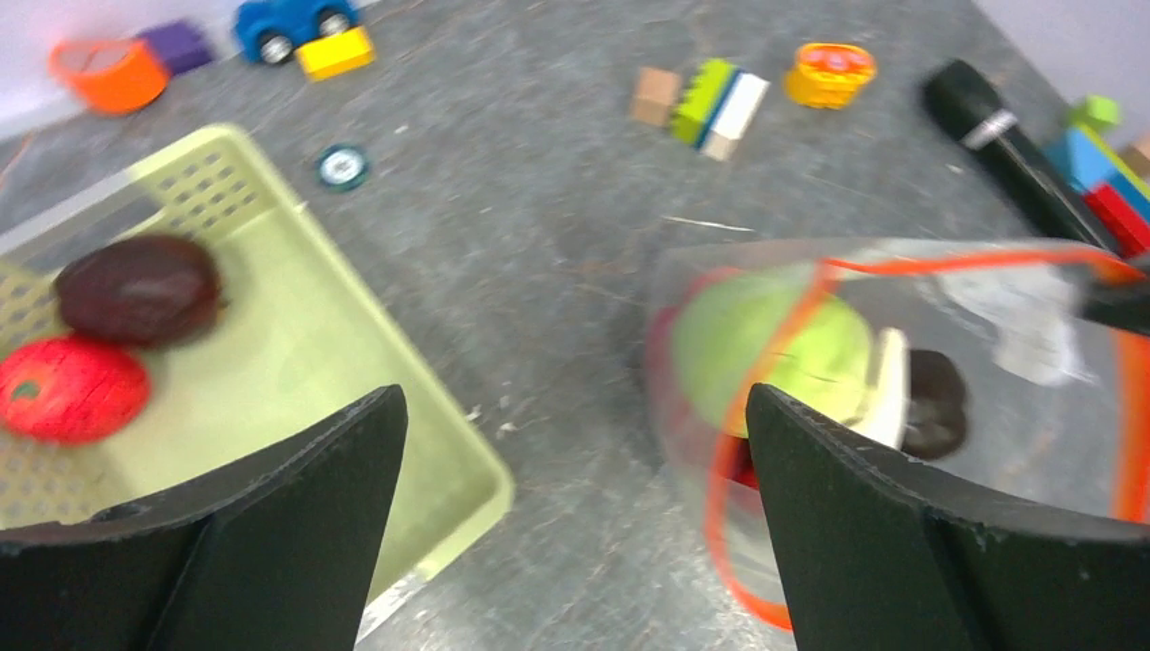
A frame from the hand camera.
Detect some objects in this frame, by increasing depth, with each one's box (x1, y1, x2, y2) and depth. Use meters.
- red tomato: [0, 336, 151, 445], 0.320 m
- dark purple eggplant: [54, 235, 221, 349], 0.334 m
- light green plastic basket: [0, 125, 513, 599], 0.401 m
- orange plastic toy: [49, 39, 170, 115], 0.416 m
- green toy block: [670, 58, 738, 146], 0.453 m
- wooden block: [701, 72, 769, 161], 0.455 m
- yellow toy block: [296, 26, 374, 81], 0.457 m
- wooden block: [631, 66, 681, 126], 0.457 m
- wooden block: [1046, 126, 1117, 194], 0.473 m
- orange plastic toy: [785, 43, 877, 108], 0.475 m
- black microphone: [922, 60, 1119, 254], 0.478 m
- green toy block: [1069, 95, 1122, 134], 0.500 m

